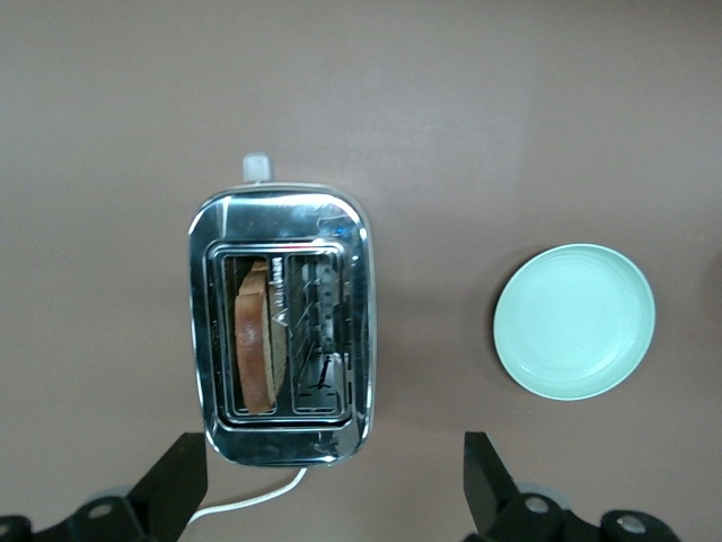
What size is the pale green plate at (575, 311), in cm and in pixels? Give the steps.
Real size ≈ 19.9 cm
Opposite edges: (494, 321), (654, 321)
Size in pixels = 654 − 494 = 160 px
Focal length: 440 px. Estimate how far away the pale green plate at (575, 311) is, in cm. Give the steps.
Depth = focal length × real size / size in pixels = 440 × 19.9 / 160 = 54.7 cm
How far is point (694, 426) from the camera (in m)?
0.581
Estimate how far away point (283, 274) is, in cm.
36.0
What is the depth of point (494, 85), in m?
0.507
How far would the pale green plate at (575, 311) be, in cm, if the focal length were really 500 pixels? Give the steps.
Depth = focal length × real size / size in pixels = 500 × 19.9 / 160 = 62.2 cm
